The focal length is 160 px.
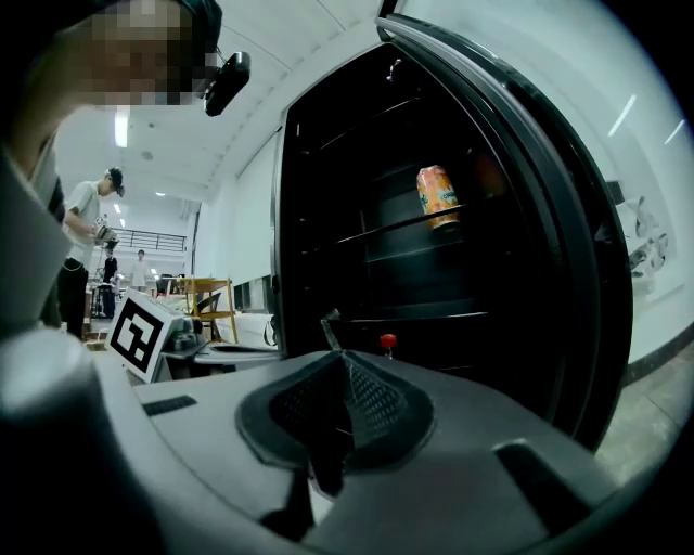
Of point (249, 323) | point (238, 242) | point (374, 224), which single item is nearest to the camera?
point (374, 224)

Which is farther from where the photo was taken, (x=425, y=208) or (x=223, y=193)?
(x=223, y=193)

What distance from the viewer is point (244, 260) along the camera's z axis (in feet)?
5.600

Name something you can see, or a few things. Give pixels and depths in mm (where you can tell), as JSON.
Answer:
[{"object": "fridge door", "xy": [565, 216]}, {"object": "drink can", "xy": [437, 196], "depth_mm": 242}]

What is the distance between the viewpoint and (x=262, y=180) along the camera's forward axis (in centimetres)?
156.9

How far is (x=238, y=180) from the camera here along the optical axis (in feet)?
7.205

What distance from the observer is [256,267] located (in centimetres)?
150.3

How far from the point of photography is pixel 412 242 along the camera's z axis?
0.431 m

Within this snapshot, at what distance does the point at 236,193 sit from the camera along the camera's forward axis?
6.959 ft

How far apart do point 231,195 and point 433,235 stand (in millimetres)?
2916

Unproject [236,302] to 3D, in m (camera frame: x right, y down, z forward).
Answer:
(-1.453, 0.369, 1.919)

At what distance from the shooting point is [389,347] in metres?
0.274

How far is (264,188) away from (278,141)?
60.52 inches

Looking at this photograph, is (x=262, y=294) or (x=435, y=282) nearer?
(x=435, y=282)

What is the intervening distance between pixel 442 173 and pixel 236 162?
3.053 metres

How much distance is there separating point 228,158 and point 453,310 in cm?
334.6

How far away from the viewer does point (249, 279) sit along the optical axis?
159.6 cm

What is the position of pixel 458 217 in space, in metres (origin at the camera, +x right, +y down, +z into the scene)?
(0.186, -0.097, 0.235)
